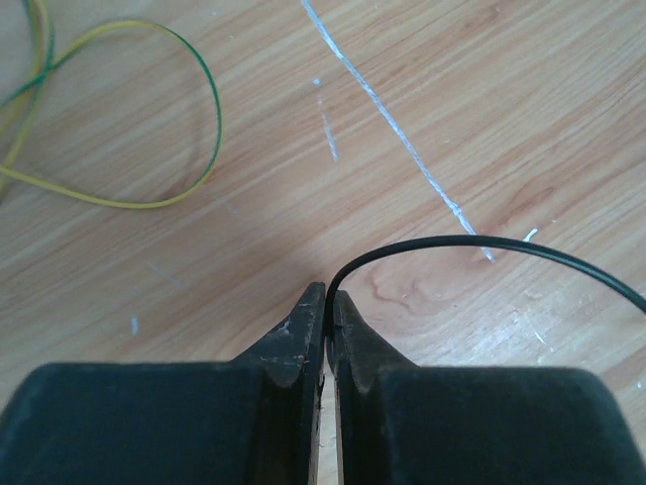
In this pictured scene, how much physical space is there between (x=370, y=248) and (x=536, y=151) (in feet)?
0.266

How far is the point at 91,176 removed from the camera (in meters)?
0.140

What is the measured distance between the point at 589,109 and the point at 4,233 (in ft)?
0.767

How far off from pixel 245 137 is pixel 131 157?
41mm

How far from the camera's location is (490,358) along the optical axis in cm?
17.5

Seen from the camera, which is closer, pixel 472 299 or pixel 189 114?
pixel 189 114

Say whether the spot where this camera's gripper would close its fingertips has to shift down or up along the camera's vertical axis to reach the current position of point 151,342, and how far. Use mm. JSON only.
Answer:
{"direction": "down", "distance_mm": 19}

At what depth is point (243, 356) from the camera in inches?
3.30

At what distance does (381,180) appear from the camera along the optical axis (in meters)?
0.156

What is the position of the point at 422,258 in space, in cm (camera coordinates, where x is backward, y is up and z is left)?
(-16.4, -0.5, -3.9)

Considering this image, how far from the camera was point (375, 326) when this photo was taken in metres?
0.165

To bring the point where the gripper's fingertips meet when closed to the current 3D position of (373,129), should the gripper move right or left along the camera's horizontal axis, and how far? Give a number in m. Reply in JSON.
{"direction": "right", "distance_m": 0.018}

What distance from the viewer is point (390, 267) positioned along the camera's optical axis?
6.38 inches

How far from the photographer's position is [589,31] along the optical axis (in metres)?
0.160

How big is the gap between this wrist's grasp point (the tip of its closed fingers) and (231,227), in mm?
44

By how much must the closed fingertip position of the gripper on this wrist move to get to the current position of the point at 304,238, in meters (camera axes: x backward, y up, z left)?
(-0.006, 0.021, 0.009)

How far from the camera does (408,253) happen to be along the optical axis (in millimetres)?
162

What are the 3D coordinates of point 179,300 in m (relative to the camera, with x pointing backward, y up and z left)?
(-0.152, -0.021, 0.058)

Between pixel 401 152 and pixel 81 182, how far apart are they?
0.392 ft

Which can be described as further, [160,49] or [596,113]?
[596,113]

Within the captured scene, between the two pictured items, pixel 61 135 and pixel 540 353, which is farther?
pixel 540 353

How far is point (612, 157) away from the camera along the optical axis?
16.9cm

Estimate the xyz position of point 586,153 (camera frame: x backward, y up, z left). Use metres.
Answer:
(-0.167, 0.040, -0.111)

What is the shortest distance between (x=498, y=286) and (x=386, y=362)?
0.360 ft

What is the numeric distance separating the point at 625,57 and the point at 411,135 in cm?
9.9
